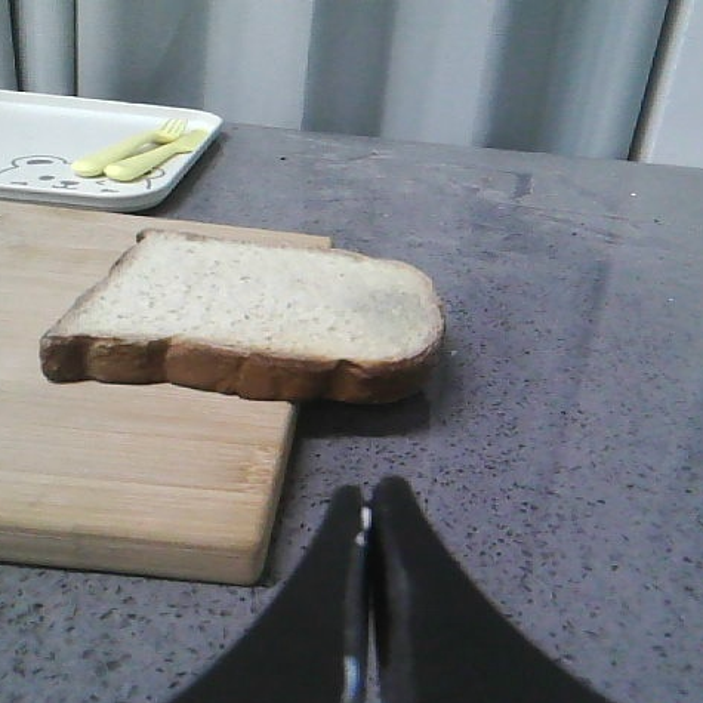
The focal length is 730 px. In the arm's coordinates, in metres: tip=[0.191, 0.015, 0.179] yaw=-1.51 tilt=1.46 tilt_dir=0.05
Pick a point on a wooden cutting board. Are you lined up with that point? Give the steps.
Wooden cutting board: pixel (59, 416)
Where the gripper would land, going straight down: below the image
Offset right in the image ~ -0.099 m
Offset up in the image ~ 0.109 m
Image right, in the arm's axes = (cos(yaw), sin(yaw)) = (cos(-1.51), sin(-1.51)) = (0.061, -0.998)
Image up, in the arm's axes = (-sin(yaw), cos(yaw)) = (0.998, 0.061)
Move = offset right * image right + offset up * image up = -0.099 * (0.061, -0.998) + 0.109 * (0.998, 0.061) = (0.103, 0.105) m
Goal = tip + move = (0.191, 0.015) + (0.103, 0.105) = (0.294, 0.120) m
Distance to move = sqrt(0.103**2 + 0.105**2) = 0.147 m
Lined up (within 0.02 m)? 0.147 >= 0.02, so no
